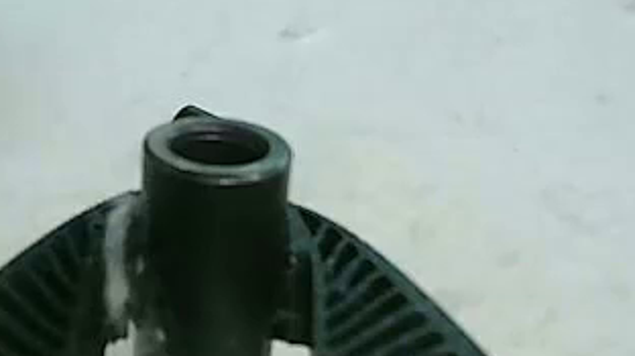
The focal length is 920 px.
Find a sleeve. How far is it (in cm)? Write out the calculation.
Position in the image: (214, 257)
Edge pixels: (107, 260), (288, 269)
Span in pixels = √((288 − 107)² + (269 − 260)²) = 181 px
True span ≈ 2.5 cm
Distance = focal length × true span ÷ span in pixels = 920 × 2.5 ÷ 181 = 12.7 cm
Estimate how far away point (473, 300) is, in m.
0.255
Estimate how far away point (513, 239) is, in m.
0.273
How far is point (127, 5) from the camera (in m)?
0.364
